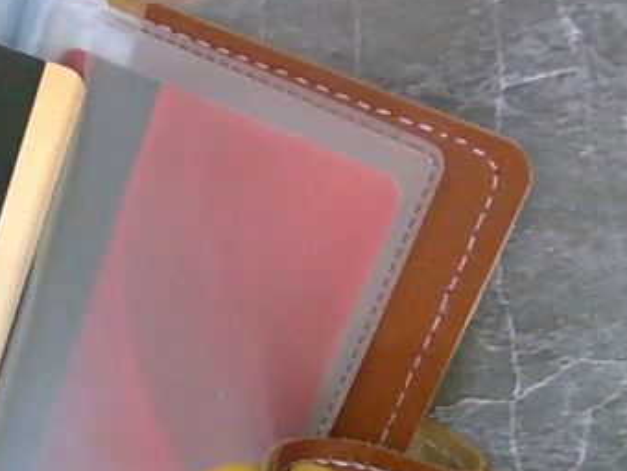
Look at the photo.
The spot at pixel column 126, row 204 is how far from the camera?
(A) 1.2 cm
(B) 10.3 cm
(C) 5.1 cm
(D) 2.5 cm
B

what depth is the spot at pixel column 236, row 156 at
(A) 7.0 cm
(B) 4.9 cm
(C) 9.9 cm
C

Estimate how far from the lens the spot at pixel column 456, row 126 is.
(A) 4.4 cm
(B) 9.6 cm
B

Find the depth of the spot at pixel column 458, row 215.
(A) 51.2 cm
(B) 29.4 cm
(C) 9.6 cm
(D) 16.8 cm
C

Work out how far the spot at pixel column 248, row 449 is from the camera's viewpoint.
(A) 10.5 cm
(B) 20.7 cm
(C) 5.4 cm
A

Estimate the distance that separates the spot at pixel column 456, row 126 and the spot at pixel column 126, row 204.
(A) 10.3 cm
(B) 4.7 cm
B

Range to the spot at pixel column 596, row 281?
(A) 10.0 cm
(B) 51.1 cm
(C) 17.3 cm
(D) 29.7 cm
A

